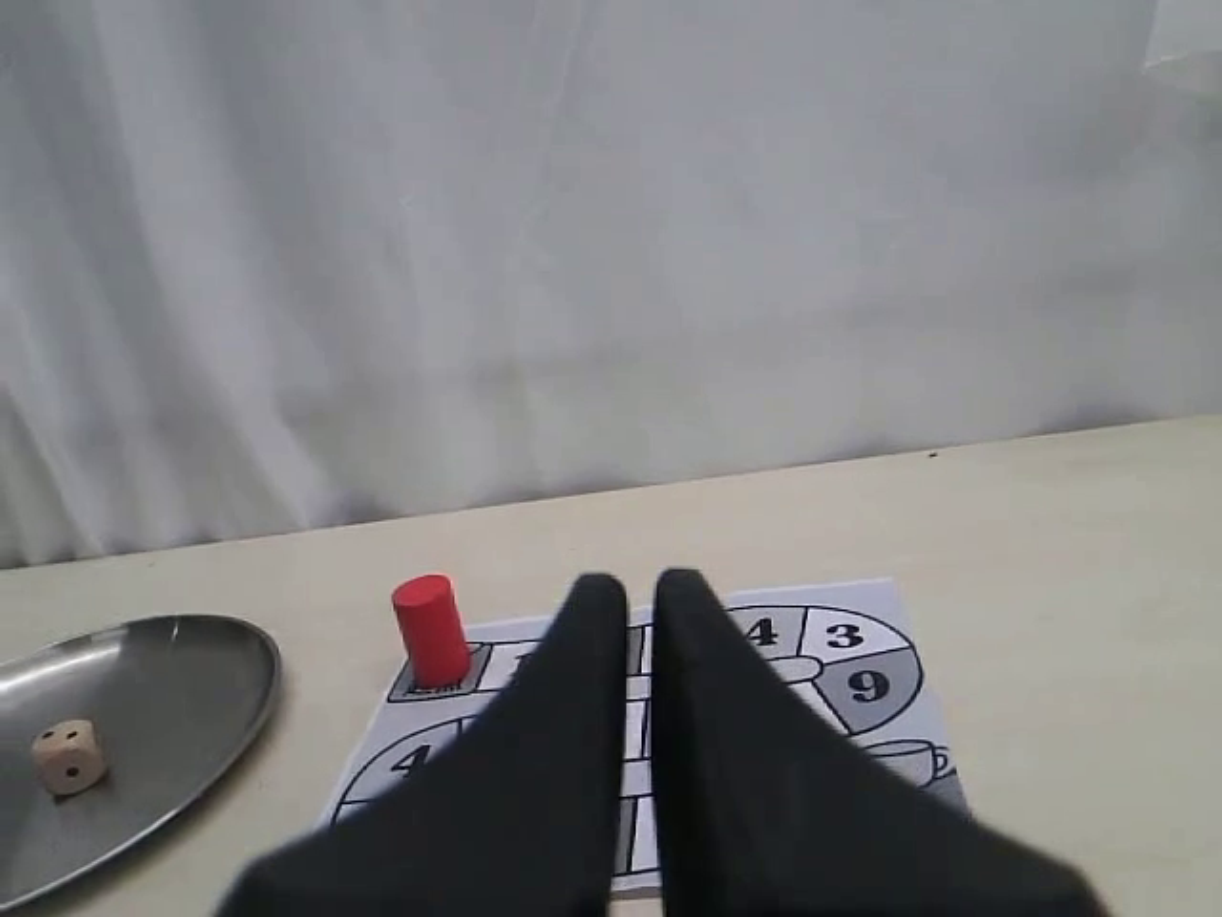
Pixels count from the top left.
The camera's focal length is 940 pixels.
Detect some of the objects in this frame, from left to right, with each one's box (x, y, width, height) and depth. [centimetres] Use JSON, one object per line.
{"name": "white curtain", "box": [0, 0, 1222, 565], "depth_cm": 71.3}
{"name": "gray metal tray", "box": [0, 615, 281, 298], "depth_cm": 57.2}
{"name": "small wooden die", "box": [31, 720, 76, 77], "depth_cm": 50.4}
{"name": "red cylinder", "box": [391, 575, 81, 113], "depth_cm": 52.4}

